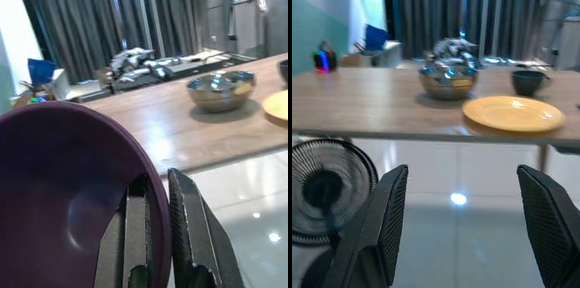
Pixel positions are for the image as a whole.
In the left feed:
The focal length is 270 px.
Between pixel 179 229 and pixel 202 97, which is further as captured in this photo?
pixel 202 97

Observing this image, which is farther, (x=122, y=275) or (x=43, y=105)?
(x=43, y=105)

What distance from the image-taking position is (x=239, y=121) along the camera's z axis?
591mm

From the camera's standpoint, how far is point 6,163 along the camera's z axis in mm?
104

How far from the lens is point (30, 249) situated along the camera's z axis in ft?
0.40

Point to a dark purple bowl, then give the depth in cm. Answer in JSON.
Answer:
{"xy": [20, 206], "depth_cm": 12.3}

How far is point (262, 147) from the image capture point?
18.75 inches

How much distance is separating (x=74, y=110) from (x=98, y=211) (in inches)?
2.30

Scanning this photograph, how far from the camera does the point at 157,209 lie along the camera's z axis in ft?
0.26

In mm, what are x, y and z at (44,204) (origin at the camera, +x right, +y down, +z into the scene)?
(-48, 29, 131)

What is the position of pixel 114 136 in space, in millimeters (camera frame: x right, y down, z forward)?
(-12, -3, 107)

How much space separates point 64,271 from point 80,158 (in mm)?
51

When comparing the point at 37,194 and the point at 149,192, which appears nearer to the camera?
the point at 149,192

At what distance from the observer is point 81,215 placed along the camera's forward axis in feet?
0.43

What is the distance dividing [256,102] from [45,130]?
0.66m

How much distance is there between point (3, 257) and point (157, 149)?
0.45 meters

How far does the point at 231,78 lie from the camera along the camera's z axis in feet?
2.32

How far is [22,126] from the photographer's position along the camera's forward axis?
3.60 inches
